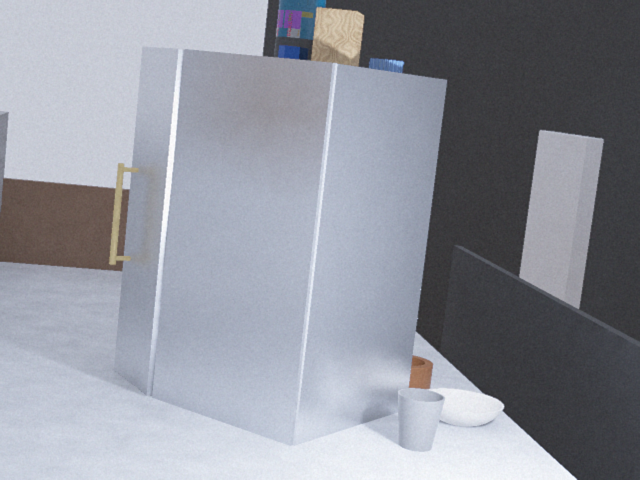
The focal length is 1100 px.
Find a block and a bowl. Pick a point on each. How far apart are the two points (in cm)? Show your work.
Block: pixel (337, 36), depth ≈ 161.3 cm
Bowl: pixel (468, 404), depth ≈ 189.6 cm
Difference across the image ≈ 62.4 cm
Depth difference = 189.6 − 161.3 = 28.3 cm
Distance = √(difference across the image² + depth difference²) = √(62.4² + 28.3²) = 68.5 cm
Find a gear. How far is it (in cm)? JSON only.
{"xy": [386, 65], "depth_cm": 171.6}
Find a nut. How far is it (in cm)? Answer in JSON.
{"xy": [293, 52], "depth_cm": 163.8}
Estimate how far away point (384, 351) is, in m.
1.786
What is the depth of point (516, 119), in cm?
564.2
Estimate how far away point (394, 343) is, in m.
1.808
